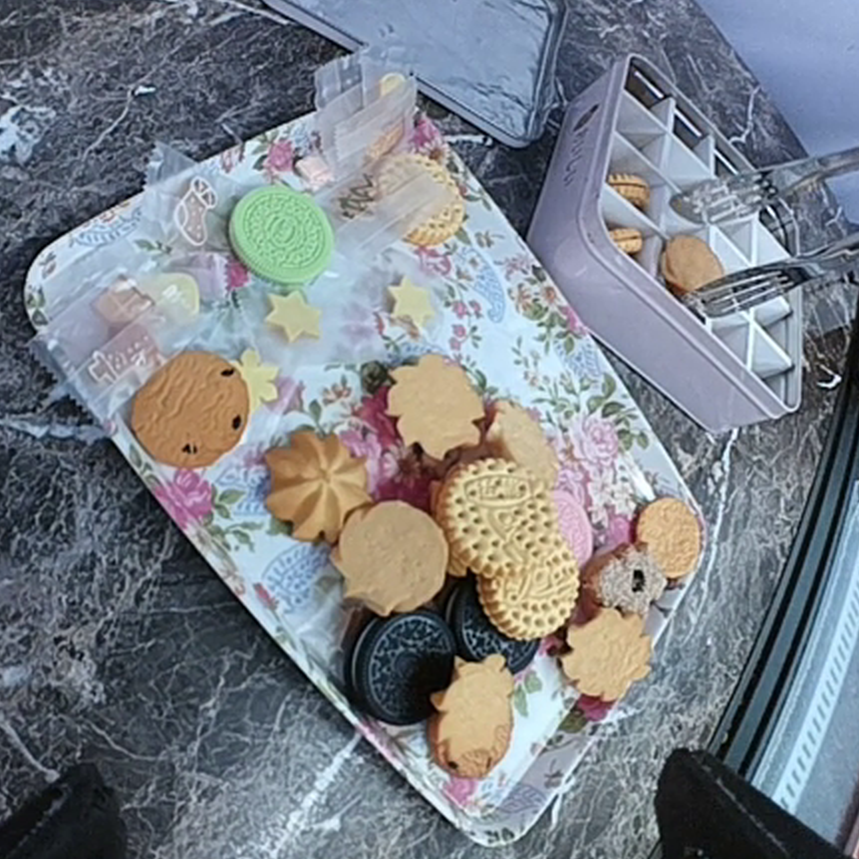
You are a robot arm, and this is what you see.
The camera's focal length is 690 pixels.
**State whether the sprinkled cookie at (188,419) lies to the right or left of the pink divided box at (728,369) as seen in the image.**
left

**The gripper won't move. Which way, right or left in this image, does the floral rectangular tray at (503,319) have to travel to get in line with it?**
left

